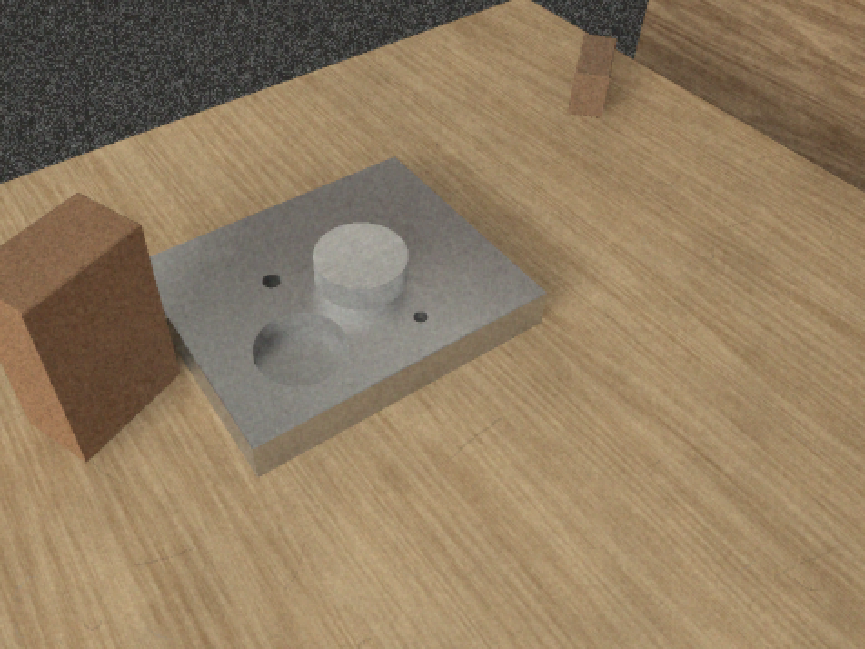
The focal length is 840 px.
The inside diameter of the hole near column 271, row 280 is 0.4 in.
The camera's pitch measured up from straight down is 41 degrees.
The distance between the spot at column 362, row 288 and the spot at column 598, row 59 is 10.8 in.
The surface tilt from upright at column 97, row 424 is 0 degrees.
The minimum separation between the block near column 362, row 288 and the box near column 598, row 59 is 5.7 in.
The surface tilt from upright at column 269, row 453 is 0 degrees.
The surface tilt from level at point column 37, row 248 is 0 degrees.
